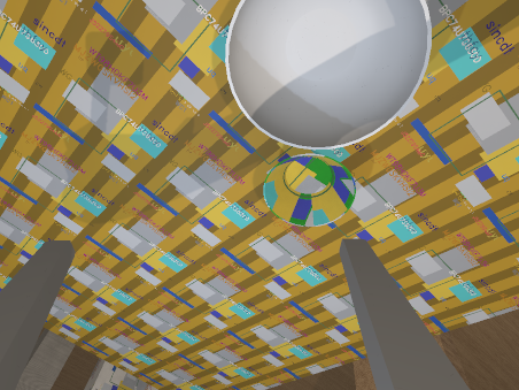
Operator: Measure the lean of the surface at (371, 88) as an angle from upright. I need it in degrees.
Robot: 46 degrees
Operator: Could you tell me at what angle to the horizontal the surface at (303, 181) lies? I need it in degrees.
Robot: 0 degrees
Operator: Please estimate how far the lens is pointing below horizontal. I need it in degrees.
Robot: 52 degrees
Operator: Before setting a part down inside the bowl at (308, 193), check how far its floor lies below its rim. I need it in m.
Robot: 0.03m
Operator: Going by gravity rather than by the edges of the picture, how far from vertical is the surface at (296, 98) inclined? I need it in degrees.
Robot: 55 degrees
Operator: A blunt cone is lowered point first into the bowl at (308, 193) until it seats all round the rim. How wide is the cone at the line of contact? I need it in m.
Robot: 0.10m
